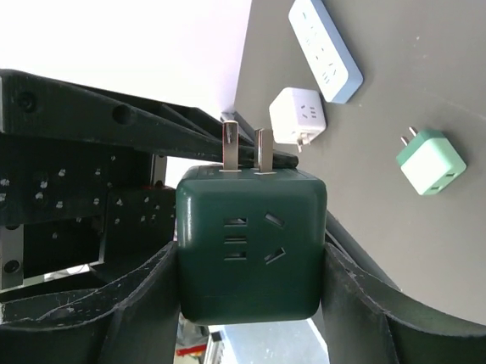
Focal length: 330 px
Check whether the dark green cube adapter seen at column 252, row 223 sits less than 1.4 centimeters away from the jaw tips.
No.
